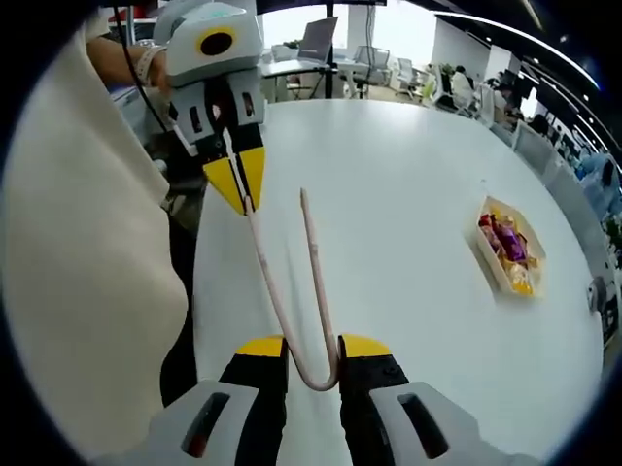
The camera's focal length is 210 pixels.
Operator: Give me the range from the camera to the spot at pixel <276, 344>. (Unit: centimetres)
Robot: About 9.1 centimetres
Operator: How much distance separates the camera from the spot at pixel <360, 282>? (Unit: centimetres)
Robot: About 22.2 centimetres
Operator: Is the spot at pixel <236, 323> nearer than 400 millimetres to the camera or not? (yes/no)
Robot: Yes
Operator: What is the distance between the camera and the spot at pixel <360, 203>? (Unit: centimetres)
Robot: About 29.1 centimetres
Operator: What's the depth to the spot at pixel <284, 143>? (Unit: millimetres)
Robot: About 391 millimetres
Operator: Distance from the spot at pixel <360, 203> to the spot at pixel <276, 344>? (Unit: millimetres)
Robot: About 241 millimetres
